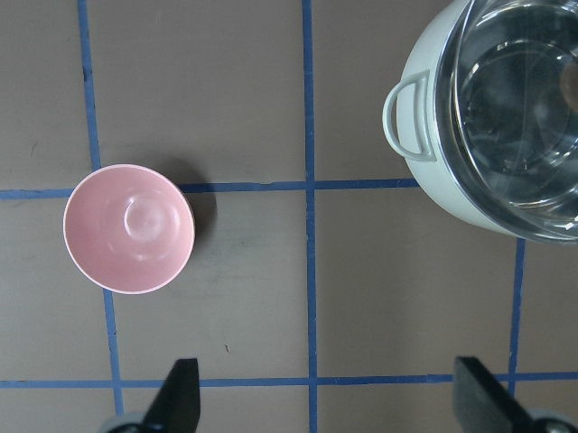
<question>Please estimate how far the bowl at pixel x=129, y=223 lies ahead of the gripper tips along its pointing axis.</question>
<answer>31.6 cm</answer>
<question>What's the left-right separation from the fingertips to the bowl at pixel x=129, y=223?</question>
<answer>19.6 cm to the left</answer>
